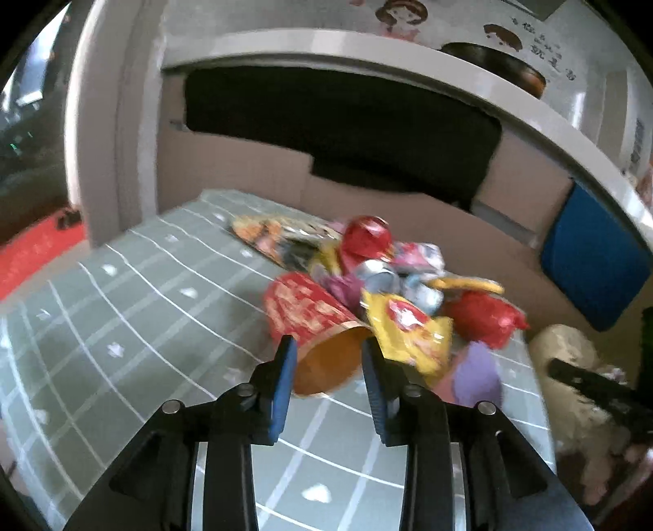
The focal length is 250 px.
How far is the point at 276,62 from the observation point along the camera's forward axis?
13.51 inches

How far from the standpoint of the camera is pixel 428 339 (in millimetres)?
206

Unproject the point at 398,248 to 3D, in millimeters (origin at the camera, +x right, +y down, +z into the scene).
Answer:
(101, -38, 341)

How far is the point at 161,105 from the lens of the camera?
0.45 m

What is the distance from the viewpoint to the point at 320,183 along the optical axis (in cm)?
43.0

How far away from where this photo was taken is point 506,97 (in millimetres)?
225

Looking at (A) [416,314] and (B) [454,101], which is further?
(B) [454,101]

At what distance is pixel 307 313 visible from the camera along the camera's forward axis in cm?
15.6

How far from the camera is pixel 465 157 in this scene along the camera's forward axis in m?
0.31

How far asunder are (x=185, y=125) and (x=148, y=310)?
51.7 cm

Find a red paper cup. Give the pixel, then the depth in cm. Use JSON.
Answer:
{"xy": [309, 319], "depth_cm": 15.1}

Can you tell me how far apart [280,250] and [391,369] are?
244mm

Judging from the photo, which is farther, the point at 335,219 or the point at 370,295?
the point at 335,219

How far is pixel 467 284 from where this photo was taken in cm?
25.8

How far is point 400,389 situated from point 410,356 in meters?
0.12

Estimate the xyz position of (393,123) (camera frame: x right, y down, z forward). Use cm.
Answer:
(10.2, -23.2, 32.4)

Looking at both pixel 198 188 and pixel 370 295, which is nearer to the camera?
pixel 370 295

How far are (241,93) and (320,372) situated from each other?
0.49m
